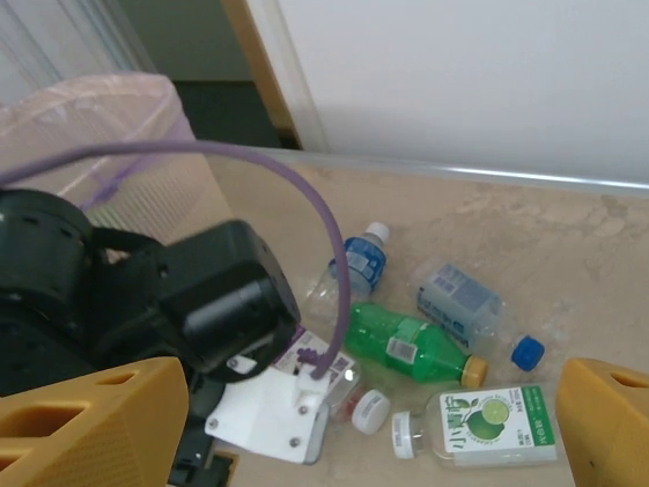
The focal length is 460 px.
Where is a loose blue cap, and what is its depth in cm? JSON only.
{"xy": [526, 353], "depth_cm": 44.5}
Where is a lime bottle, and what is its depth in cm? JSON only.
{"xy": [486, 427], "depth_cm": 40.1}
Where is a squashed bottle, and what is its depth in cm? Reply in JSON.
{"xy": [462, 301], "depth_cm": 48.4}
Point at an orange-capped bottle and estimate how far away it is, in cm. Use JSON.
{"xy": [405, 341], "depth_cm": 45.9}
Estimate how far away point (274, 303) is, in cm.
23.3
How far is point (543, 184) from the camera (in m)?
0.66
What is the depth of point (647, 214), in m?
0.58
